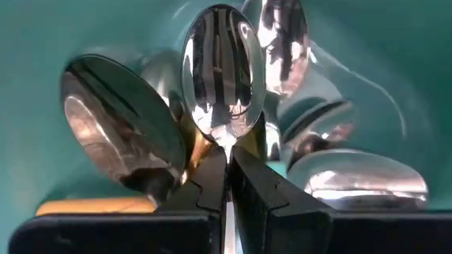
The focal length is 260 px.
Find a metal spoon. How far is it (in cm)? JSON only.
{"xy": [222, 76], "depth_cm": 10.2}
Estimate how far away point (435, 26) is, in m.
0.114
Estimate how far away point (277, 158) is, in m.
0.124
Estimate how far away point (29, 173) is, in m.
0.152
